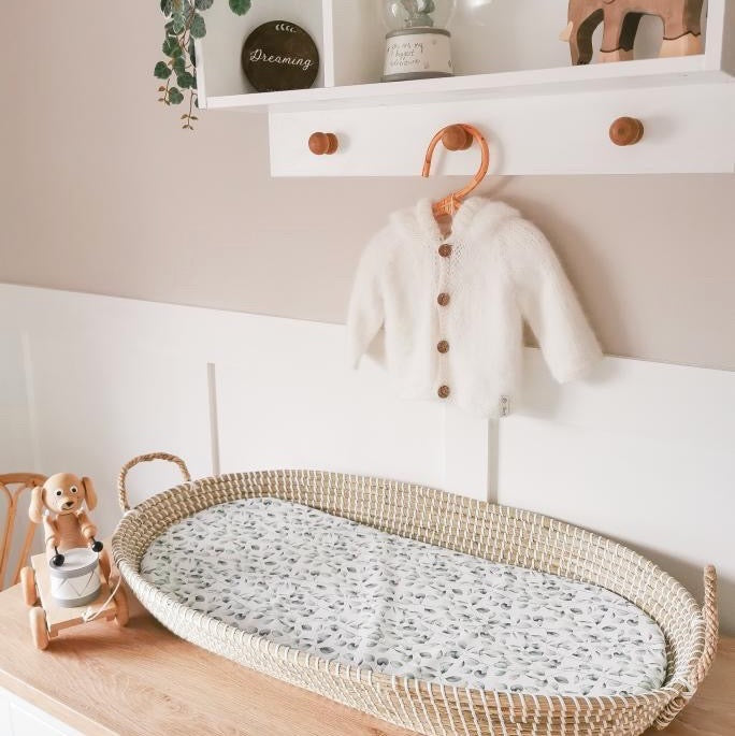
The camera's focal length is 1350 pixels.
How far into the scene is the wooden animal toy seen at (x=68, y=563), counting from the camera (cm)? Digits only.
161.8
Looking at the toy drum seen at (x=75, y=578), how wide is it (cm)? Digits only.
6.5
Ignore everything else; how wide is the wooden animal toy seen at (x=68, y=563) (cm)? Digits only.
10.7
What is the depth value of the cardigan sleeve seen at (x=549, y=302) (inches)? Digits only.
63.5
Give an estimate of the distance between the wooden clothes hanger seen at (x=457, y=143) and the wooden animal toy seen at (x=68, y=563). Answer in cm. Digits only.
67.9
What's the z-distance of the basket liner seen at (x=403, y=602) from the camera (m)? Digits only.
1.600
